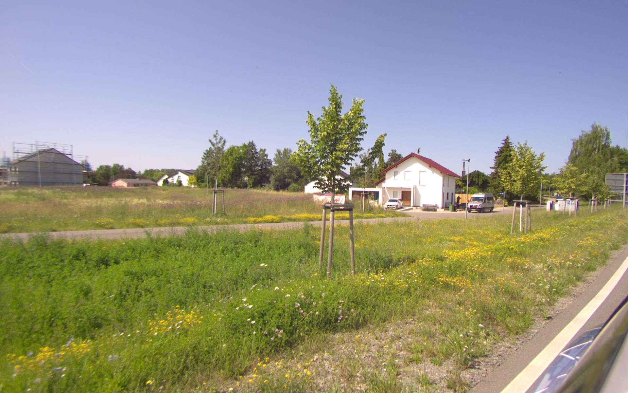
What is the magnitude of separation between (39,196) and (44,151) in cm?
3769

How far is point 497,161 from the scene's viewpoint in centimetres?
6645

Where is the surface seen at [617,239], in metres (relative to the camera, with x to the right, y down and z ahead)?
(9.57, 1.40, 10.11)

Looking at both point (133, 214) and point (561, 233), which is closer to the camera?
point (561, 233)

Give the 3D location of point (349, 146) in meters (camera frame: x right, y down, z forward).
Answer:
(0.75, -0.84, 6.19)

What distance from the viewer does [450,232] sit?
646 inches

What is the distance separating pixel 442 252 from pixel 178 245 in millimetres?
8246

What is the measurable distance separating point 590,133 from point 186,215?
3184 inches

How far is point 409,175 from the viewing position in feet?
170

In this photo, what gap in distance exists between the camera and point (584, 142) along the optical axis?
2624 inches

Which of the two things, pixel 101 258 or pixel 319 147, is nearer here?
pixel 319 147

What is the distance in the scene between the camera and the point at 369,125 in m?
6.44

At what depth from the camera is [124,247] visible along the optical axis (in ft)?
29.2

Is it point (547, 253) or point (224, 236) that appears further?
point (224, 236)

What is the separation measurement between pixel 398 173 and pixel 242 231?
43.7 metres

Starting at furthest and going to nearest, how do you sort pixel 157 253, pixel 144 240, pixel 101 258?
1. pixel 144 240
2. pixel 157 253
3. pixel 101 258

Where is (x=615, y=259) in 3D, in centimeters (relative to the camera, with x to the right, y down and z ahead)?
(735, 155, 781)

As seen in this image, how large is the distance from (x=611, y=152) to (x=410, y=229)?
74.8 m

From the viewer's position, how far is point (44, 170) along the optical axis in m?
67.9

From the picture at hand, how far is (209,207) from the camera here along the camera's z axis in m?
23.3

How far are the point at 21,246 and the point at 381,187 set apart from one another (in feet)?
159

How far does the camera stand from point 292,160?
274 inches

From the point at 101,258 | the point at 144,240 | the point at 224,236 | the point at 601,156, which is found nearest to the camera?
the point at 101,258
